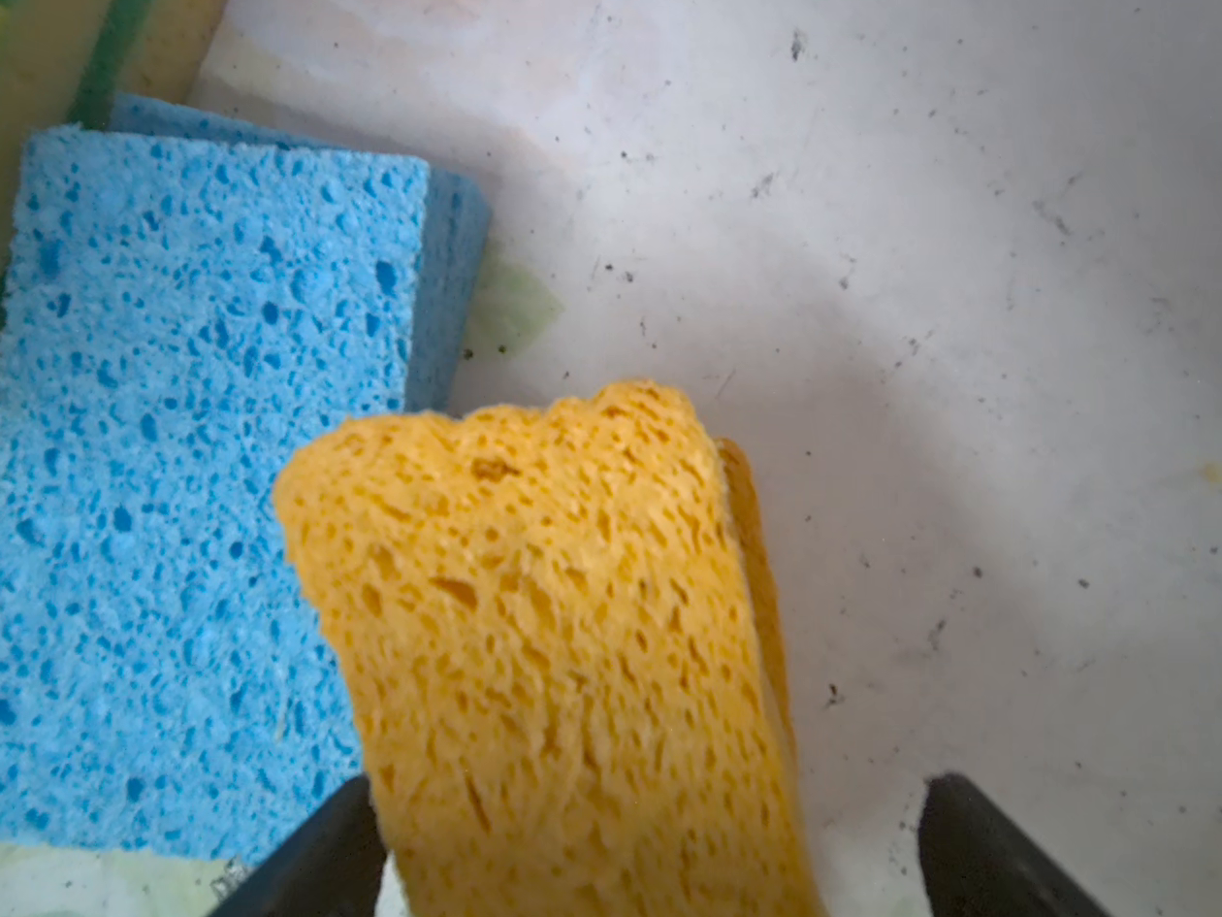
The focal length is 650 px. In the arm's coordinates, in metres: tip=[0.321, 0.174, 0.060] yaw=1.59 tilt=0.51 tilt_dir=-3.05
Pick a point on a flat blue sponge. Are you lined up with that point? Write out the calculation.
Flat blue sponge: pixel (194, 429)
Spot straight below the gripper: (645, 815)
Offset right in the picture ≈ -0.081 m
Offset up in the picture ≈ 0.054 m
Picture right, in the arm's axes = (cos(yaw), sin(yaw)) = (cos(1.59), sin(1.59)) = (-0.019, 1.000)
Picture up, in the arm's axes = (-sin(yaw), cos(yaw)) = (-1.000, -0.019)
Move = offset right * picture right + offset up * picture up = -0.081 * (-0.019, 1.000) + 0.054 * (-1.000, -0.019) = (-0.052, -0.082) m
Goal = tip + move = (0.321, 0.174) + (-0.052, -0.082) = (0.269, 0.092) m
Distance to move = sqrt((-0.052)^2 + (-0.082)^2) = 0.097 m
Lined up (within 0.02 m)? 0.097 >= 0.02, so no
